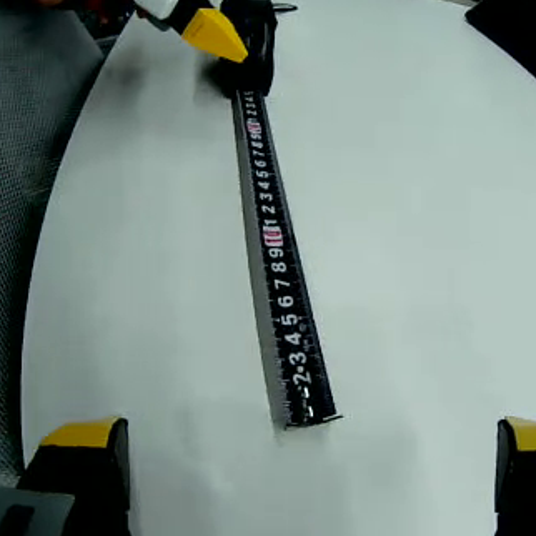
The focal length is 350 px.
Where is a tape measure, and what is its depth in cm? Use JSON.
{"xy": [297, 378], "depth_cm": 15.5}
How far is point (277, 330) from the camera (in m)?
0.17
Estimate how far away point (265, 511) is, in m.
0.13
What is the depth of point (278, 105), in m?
0.28
